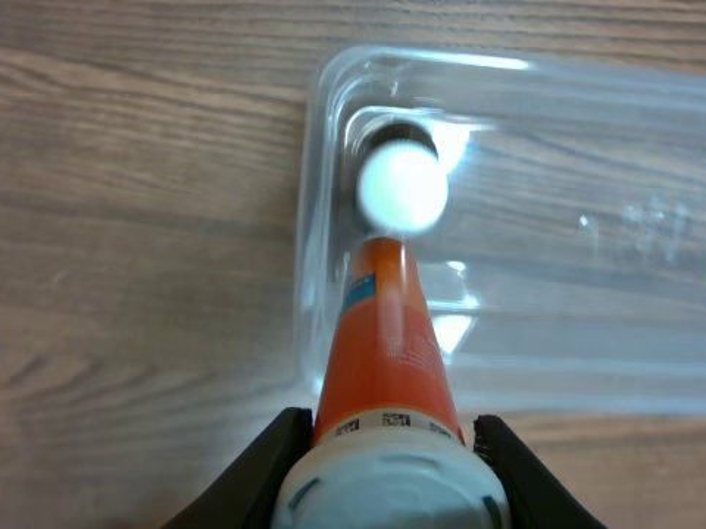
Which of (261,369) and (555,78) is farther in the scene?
(261,369)

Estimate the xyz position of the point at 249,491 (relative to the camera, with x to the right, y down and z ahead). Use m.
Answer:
(-0.013, 0.030, 0.063)

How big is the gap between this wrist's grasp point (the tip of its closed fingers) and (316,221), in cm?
18.4

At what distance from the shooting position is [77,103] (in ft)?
0.827

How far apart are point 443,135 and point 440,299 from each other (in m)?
0.093

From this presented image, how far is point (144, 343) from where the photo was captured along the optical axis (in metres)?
0.280

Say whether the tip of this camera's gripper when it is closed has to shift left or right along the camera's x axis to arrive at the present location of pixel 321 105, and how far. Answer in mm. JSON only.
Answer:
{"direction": "left", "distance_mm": 23}

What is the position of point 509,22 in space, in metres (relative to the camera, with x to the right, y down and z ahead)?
(0.084, -0.129, 0.248)

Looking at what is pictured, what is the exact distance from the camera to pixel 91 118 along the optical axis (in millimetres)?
254

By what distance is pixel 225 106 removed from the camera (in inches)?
9.99

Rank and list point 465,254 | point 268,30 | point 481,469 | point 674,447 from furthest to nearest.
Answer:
point 674,447
point 465,254
point 268,30
point 481,469

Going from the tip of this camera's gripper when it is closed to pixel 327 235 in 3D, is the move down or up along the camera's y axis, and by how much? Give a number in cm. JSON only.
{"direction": "up", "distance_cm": 5.0}

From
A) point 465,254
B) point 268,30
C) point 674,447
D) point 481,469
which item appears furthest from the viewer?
point 674,447

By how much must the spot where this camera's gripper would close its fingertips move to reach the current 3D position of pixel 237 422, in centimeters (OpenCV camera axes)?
(-7.5, 6.1, 19.8)

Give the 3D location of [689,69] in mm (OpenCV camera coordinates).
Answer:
(190, -110, 254)

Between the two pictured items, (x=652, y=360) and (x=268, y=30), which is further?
(x=652, y=360)

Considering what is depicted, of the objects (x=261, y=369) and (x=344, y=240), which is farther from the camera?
(x=261, y=369)

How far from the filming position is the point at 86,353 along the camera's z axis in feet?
0.921

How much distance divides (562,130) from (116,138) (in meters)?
0.240

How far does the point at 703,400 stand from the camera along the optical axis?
0.300 metres

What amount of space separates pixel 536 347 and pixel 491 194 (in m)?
0.100

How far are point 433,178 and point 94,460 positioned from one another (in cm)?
27.3

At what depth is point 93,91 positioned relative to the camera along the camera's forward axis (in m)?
0.251

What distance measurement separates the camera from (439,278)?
0.277 metres

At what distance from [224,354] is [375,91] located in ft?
0.561

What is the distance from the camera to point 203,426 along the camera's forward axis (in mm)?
293

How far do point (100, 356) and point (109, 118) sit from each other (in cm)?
13.2
